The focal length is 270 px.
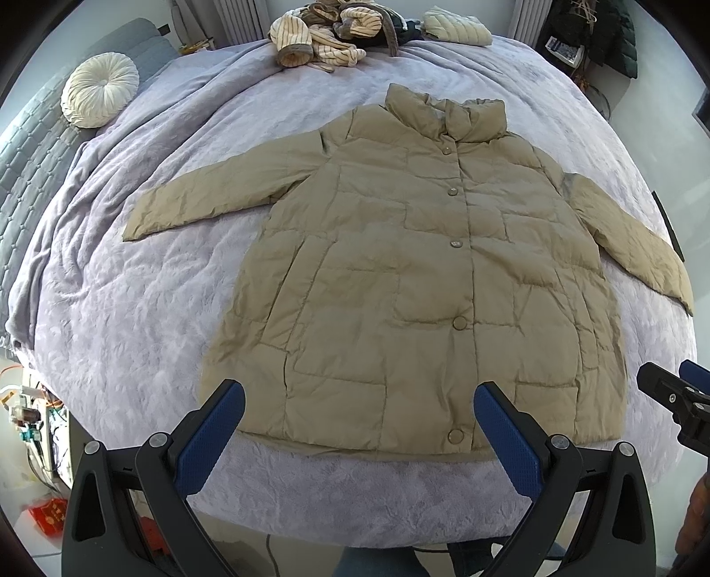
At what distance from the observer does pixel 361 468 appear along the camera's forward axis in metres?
0.248

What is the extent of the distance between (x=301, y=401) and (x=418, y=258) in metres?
0.204

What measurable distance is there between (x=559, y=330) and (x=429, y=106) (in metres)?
0.424

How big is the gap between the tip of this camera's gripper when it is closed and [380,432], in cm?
14.6

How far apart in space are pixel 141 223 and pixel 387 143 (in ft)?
1.679

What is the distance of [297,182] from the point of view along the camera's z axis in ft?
1.267

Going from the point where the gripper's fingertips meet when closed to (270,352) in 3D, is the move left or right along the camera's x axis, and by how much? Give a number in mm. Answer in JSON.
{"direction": "left", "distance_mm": 92}

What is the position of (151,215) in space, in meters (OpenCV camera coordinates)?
(-0.419, -0.171, 0.434)

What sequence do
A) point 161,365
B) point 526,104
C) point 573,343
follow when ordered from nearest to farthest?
1. point 573,343
2. point 161,365
3. point 526,104

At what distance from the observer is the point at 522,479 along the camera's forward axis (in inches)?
2.38

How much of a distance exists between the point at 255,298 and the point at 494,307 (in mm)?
276

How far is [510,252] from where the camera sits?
30.3 cm

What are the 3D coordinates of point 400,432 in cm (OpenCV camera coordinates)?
(4.3, 12.6, 23.8)

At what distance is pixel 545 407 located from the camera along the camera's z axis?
22.5 centimetres

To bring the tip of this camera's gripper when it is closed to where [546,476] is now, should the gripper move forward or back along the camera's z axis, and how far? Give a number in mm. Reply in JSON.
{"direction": "back", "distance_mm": 80}

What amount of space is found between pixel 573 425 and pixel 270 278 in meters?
0.404

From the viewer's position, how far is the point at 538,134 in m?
0.441

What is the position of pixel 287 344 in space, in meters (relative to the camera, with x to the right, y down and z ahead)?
(-0.073, 0.049, 0.290)

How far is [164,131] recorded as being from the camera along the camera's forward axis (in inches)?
19.37

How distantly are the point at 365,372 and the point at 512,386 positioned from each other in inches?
6.07

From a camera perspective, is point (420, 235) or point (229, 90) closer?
point (420, 235)

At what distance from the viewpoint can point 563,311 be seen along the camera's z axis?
26.6 cm

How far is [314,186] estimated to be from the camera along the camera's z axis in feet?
1.228

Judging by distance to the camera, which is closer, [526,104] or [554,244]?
[554,244]

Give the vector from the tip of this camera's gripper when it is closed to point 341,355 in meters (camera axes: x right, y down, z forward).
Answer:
(-0.014, 0.023, 0.147)

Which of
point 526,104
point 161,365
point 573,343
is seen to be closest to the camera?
point 573,343
